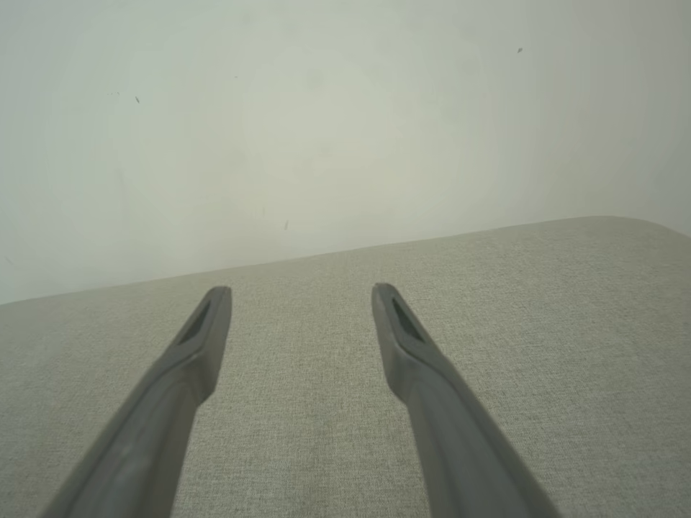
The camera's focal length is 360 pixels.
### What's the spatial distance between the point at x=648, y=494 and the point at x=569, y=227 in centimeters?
A straight line from the point at x=648, y=494 to the point at x=569, y=227 would be 34.5 cm long.

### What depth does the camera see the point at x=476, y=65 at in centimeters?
The distance from the camera to the point at x=476, y=65 is 53.4 cm.

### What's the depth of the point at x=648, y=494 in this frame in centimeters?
The point at x=648, y=494 appears at a camera distance of 16.1 cm.

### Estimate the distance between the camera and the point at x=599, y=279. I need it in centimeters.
Measured from the camera, the point at x=599, y=279 is 32.3 cm away.

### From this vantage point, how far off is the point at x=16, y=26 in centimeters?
From where the picture was taken, the point at x=16, y=26 is about 50.1 cm away.

